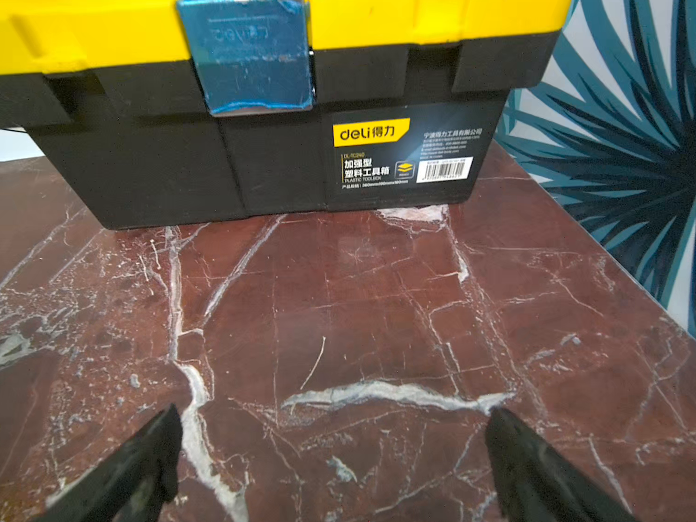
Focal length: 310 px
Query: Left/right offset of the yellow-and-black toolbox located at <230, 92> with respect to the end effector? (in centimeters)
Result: 5.7 cm left
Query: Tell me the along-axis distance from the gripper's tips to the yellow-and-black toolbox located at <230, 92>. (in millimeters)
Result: approx. 143 mm
